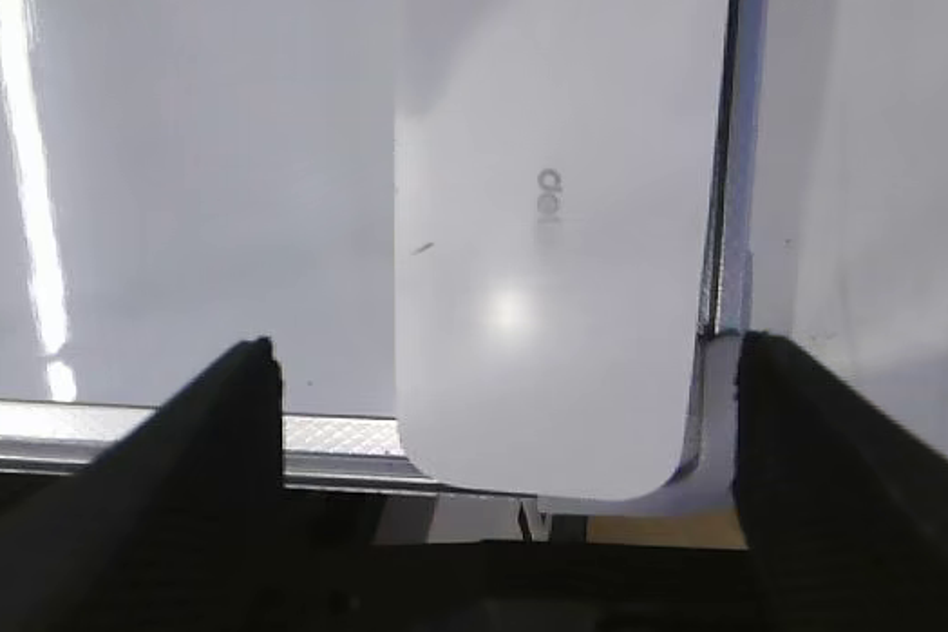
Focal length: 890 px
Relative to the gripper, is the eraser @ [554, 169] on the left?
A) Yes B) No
B
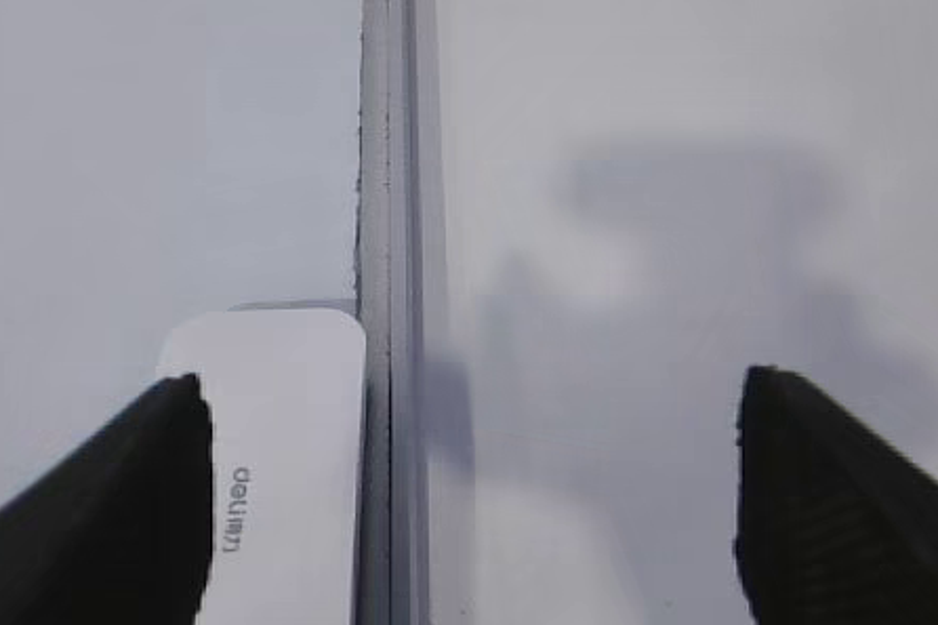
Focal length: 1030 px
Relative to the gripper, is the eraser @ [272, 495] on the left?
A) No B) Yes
B
